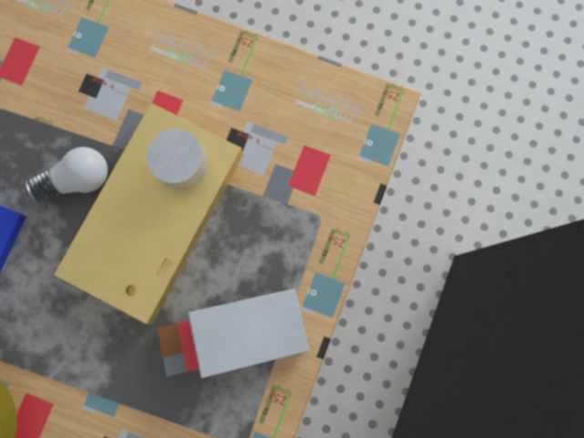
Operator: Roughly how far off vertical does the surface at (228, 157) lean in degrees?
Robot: 90
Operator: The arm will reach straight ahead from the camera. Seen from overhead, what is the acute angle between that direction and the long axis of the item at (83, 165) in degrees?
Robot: 67
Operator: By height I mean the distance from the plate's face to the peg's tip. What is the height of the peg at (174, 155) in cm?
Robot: 4
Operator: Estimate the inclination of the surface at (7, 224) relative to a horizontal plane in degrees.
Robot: 0
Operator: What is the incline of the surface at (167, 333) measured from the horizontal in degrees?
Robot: 0
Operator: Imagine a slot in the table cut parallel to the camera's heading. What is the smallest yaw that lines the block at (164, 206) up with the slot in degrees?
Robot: 27
